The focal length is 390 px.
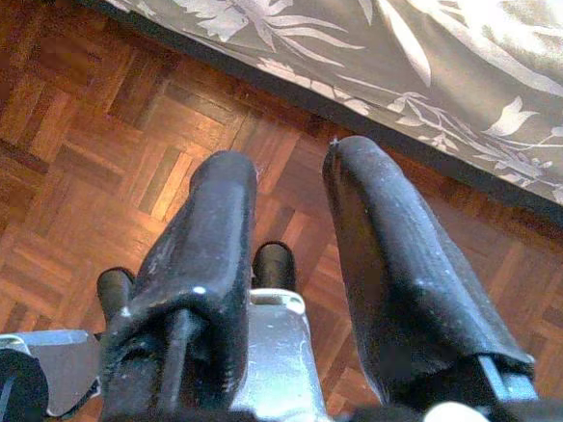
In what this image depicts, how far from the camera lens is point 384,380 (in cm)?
7.3

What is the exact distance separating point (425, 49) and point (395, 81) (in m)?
0.06

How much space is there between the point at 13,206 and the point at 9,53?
10.72 inches

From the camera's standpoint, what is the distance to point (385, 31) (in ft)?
0.94

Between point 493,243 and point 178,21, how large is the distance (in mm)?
604

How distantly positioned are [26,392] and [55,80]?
547 millimetres

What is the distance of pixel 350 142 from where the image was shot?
0.09 metres

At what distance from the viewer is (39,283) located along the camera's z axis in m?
0.69

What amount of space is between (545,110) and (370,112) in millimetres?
184

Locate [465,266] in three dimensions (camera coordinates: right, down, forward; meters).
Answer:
(0.030, 0.009, 0.064)

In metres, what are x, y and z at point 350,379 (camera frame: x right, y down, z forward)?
(0.121, 0.298, 0.689)

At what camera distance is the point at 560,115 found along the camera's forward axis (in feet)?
0.98

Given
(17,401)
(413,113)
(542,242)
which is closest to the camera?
(17,401)

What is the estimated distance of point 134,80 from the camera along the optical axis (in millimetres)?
670

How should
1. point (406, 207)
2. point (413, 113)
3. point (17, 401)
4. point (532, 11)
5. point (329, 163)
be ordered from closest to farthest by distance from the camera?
point (406, 207) < point (329, 163) < point (532, 11) < point (17, 401) < point (413, 113)

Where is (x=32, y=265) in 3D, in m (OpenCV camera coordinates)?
(-0.445, 0.097, 0.691)

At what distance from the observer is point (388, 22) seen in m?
0.28

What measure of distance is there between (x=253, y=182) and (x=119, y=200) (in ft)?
2.16

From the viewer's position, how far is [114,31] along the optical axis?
0.67m

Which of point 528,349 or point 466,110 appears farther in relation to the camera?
point 528,349

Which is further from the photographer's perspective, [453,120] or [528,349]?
[528,349]

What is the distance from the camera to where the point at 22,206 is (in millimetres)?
689

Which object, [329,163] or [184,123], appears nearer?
[329,163]
